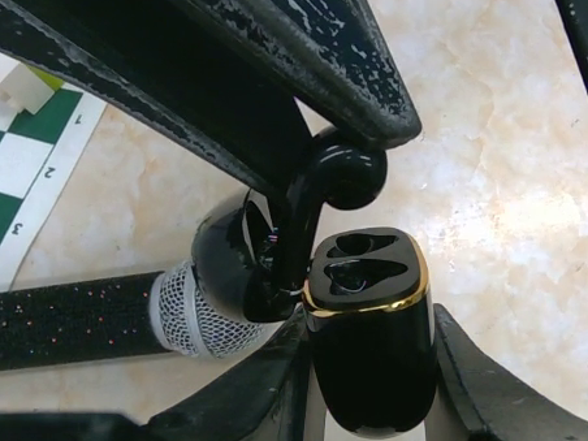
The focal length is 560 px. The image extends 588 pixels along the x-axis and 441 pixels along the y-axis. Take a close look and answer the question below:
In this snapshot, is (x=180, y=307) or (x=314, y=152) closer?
(x=314, y=152)

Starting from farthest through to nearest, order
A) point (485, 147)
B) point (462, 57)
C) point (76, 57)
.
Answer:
point (462, 57) > point (485, 147) > point (76, 57)

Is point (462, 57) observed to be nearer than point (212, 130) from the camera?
No

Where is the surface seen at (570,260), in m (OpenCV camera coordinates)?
(0.137, 0.020, 0.262)

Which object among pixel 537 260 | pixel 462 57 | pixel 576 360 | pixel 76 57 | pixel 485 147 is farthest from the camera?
pixel 462 57

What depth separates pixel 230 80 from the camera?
0.090 metres

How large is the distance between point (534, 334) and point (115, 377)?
0.694 ft

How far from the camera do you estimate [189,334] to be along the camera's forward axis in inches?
9.84

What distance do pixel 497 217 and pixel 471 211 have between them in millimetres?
14

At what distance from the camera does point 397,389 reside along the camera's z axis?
0.092 metres

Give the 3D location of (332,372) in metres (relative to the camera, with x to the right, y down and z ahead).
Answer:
(0.007, 0.026, 0.096)

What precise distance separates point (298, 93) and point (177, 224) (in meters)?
0.248

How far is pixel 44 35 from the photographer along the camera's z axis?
87 millimetres

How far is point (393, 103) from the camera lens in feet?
0.294

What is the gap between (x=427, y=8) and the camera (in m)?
0.337

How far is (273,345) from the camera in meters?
0.111

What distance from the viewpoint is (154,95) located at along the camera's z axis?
90 millimetres

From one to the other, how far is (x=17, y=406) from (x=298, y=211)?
272mm

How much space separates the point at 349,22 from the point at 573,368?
21.9 cm

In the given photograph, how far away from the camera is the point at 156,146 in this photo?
13.62 inches

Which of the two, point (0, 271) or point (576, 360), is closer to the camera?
point (576, 360)

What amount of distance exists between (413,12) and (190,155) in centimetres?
15.8

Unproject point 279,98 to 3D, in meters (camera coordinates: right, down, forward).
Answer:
(-0.002, -0.019, 0.091)
